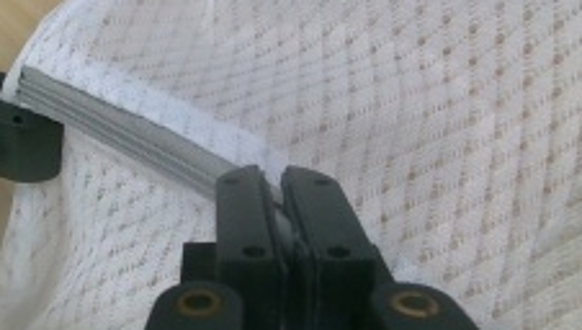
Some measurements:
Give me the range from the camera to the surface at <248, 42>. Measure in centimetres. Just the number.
17.7

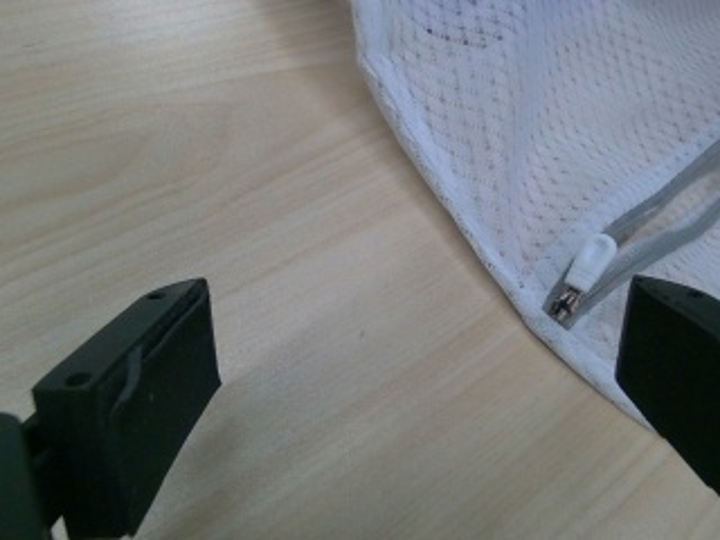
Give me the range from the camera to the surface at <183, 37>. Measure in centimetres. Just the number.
17.8

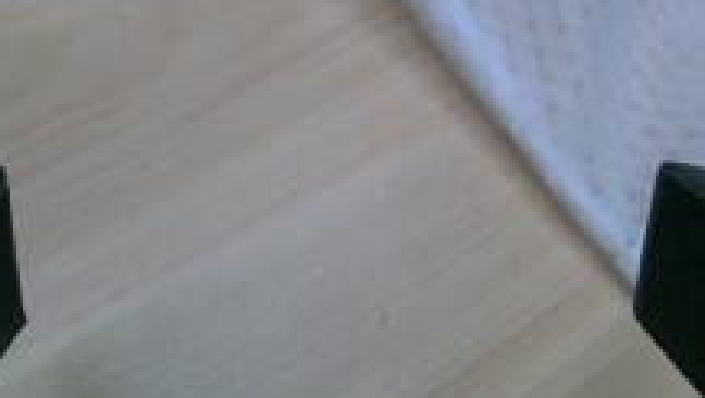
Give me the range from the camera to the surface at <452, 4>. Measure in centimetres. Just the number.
17.8

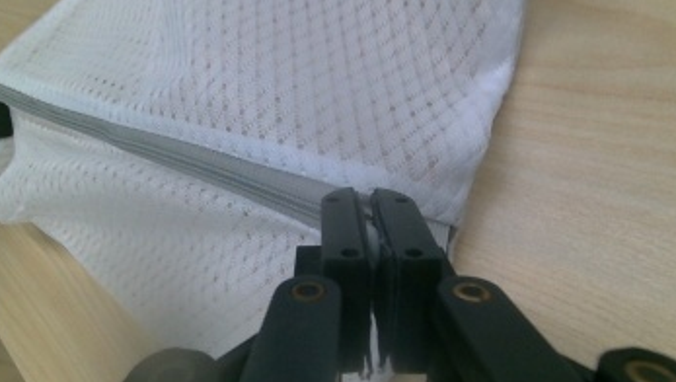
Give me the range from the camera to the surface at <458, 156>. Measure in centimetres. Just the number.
12.0

